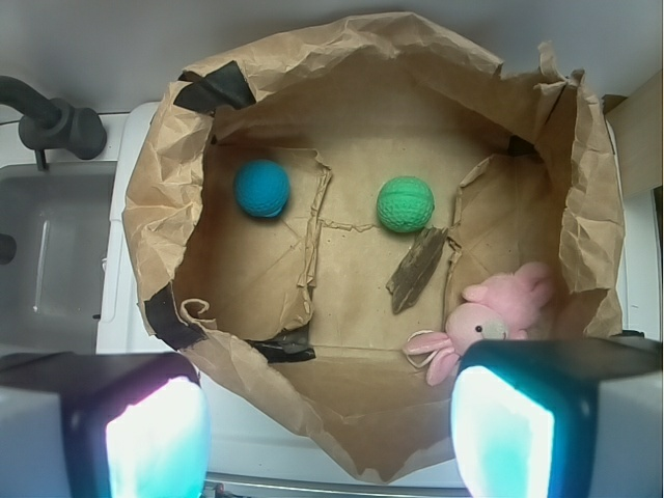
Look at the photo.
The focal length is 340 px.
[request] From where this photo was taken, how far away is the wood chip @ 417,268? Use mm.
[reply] The camera is 251mm from the wood chip @ 417,268.
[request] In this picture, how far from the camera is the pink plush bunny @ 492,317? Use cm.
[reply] Its depth is about 22.1cm.
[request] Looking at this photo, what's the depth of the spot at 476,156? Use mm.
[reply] 264mm.
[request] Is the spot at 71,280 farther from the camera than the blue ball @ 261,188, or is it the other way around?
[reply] I think the spot at 71,280.
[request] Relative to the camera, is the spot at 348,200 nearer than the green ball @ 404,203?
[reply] No.
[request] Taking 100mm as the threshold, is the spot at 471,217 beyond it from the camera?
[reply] Yes.
